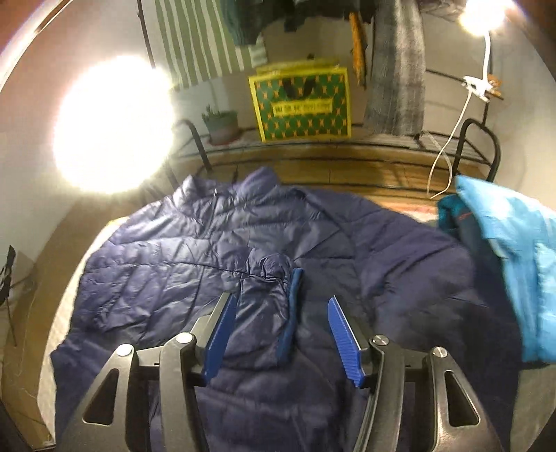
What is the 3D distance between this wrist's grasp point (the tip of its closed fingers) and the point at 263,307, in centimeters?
9.5

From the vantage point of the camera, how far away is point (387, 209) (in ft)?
0.812

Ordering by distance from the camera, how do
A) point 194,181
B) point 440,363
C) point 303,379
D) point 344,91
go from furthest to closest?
point 344,91 → point 194,181 → point 303,379 → point 440,363

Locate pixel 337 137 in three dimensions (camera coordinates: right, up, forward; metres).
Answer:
(0.209, 0.371, 0.698)

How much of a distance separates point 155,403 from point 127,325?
109 mm

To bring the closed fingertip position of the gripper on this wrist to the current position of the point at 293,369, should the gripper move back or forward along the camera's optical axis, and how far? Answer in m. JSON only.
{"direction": "forward", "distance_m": 0.041}

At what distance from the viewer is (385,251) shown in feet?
0.697

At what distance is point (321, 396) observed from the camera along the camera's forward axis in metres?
0.145

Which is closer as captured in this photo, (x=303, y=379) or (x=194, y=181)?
(x=303, y=379)

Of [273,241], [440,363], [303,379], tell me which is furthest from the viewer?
[273,241]

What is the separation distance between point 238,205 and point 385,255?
0.218 m

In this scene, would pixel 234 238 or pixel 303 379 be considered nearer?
pixel 303 379

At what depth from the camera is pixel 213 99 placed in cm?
72.5

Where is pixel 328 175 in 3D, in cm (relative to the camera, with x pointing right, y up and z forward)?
(22.4, 29.5, 94.8)

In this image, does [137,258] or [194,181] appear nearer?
[137,258]

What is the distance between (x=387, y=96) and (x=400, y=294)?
555 mm

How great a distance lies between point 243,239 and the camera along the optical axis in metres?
0.276

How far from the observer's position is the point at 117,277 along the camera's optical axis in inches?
10.34

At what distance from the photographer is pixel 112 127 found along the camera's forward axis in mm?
388

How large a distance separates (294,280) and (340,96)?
0.661 meters

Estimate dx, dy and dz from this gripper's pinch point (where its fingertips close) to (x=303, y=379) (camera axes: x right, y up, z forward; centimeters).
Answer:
(2.0, -8.7, 3.2)

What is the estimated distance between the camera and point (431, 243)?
18.4cm

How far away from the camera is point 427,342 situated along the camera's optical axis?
0.129 m

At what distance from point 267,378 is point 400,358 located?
0.146 m

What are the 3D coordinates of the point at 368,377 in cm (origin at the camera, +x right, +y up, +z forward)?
(3.2, -5.0, 6.2)

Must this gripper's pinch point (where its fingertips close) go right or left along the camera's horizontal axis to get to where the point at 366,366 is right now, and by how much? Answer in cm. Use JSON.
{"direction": "right", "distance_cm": 3.1}

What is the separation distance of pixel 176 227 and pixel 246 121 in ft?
2.246
